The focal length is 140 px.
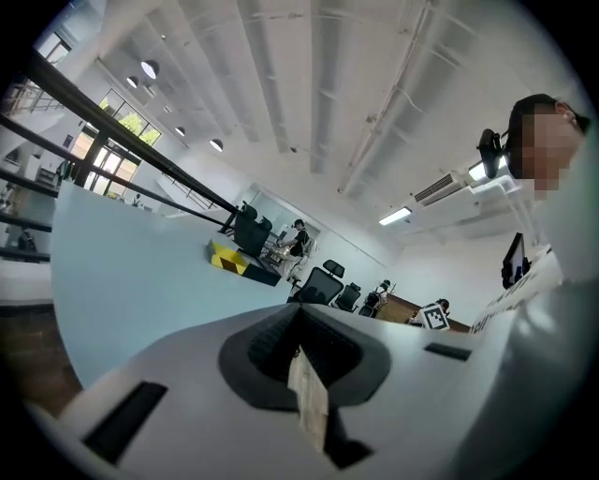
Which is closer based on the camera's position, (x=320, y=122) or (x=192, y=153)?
(x=320, y=122)

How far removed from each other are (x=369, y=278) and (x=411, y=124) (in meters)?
4.495

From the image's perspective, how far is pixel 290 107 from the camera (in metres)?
2.862

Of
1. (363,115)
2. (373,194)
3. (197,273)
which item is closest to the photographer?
(197,273)

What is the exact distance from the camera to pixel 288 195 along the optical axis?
16.764 ft

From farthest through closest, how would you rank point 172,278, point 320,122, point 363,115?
point 320,122 > point 363,115 > point 172,278

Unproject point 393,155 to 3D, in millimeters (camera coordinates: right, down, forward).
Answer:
(2024, -1784, 2499)

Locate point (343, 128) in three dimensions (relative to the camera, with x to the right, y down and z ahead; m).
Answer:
(0.990, -2.476, 2.698)

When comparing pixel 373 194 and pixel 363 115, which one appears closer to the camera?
pixel 363 115

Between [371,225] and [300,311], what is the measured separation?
5519 millimetres

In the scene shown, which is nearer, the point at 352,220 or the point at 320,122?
the point at 320,122

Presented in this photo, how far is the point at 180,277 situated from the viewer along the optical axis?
374mm

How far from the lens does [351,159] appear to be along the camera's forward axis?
3.267 meters

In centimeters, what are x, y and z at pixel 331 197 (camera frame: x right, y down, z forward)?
(117.3, -149.5, 515.1)

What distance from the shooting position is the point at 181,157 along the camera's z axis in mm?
4436

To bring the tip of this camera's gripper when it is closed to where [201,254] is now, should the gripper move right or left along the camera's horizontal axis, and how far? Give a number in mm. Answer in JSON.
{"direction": "left", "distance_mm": 513}

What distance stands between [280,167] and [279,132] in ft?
4.608

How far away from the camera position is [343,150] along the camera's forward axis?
3.293 m

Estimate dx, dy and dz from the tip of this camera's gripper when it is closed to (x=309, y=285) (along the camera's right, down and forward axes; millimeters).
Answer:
(109, 608, 1749)

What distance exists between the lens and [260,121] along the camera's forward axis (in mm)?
3664

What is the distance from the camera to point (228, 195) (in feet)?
15.989

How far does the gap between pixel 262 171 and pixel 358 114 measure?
3.892 metres

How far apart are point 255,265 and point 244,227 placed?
3.821 feet

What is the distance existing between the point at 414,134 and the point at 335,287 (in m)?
3.015

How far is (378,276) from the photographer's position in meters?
4.532

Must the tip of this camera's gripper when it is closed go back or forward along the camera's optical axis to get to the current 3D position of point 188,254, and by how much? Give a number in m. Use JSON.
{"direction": "forward", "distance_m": 0.429}

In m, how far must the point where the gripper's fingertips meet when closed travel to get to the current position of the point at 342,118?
3.657
